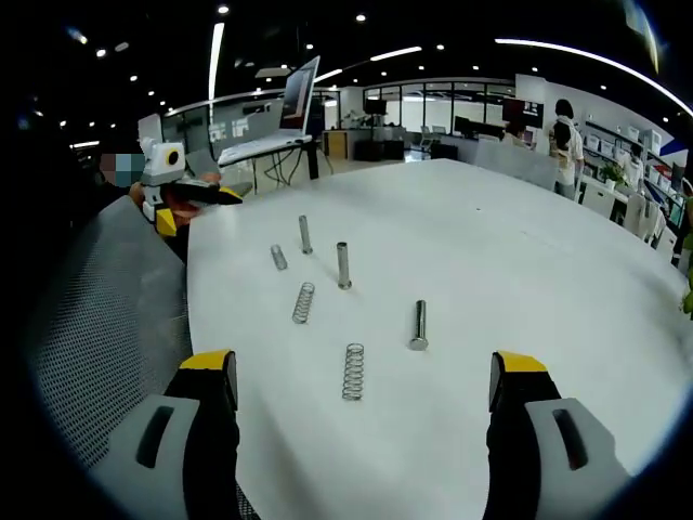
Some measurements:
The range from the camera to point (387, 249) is 0.35 metres.
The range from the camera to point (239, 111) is 4.47 metres.
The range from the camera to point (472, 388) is 0.15 metres.
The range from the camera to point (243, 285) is 0.28 metres.
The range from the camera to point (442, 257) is 0.33 metres.
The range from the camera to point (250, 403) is 0.15 metres.
